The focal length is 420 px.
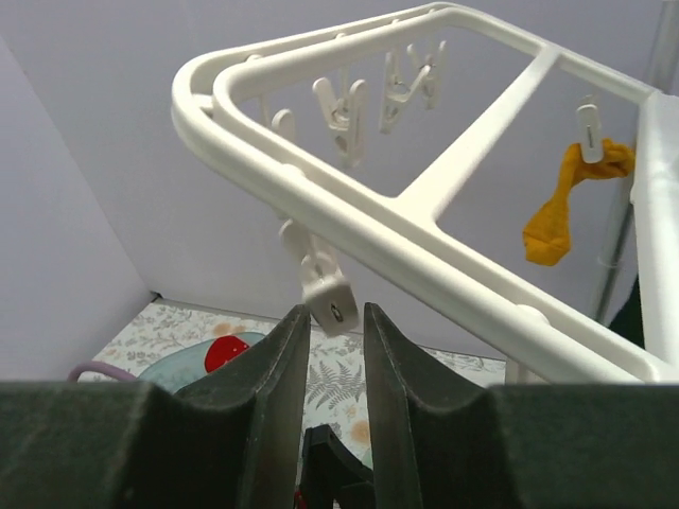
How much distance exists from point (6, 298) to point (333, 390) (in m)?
0.605

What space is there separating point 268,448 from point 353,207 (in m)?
0.069

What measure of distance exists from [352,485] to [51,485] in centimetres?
29.5

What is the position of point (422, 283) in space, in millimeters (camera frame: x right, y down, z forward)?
(22, 6, 109)

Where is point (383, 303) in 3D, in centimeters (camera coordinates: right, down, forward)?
(7.7, 7.9, 74.1)

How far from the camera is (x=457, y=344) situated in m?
0.711

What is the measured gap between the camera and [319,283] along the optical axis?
0.450 ft

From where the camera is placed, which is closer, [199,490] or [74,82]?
[199,490]

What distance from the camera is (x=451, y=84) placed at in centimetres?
49.8

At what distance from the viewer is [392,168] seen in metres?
0.590

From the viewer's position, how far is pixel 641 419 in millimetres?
32

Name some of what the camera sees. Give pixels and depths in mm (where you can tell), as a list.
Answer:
- dangling white clip (327,292): 137 mm
- mustard yellow sock (551,229)

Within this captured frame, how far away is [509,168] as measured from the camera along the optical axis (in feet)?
1.726

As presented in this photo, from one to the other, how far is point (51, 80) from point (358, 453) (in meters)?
0.804

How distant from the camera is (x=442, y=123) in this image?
1.732 feet

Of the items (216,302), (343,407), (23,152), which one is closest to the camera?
(343,407)

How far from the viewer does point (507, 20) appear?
43.8 cm

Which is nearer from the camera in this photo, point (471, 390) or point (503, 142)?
point (471, 390)
